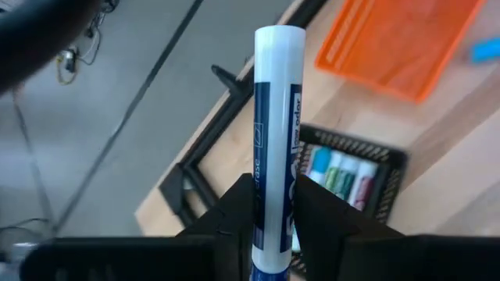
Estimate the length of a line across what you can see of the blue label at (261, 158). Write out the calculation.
Physical size ~ 6.2 cm
Edge pixels: (260, 248), (262, 83)
Size in the image = sqrt((262 - 260)**2 + (248 - 83)**2) = 165 px
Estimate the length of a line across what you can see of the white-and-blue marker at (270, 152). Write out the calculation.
Physical size ~ 1.6 cm
Edge pixels: (254, 152), (296, 153)
Size in the image = sqrt((296 - 254)**2 + (153 - 152)**2) = 42 px
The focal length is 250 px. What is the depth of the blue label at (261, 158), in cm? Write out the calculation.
Distance from the camera = focal length * physical size / size in the image = 250 * 6.2 / 165 = 9.4 cm
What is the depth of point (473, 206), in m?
0.235
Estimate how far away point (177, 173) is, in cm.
41.0
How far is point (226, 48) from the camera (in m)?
1.556
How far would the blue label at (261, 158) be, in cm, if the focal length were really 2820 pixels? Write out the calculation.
Distance from the camera = focal length * physical size / size in the image = 2820 * 6.2 / 165 = 106.0 cm
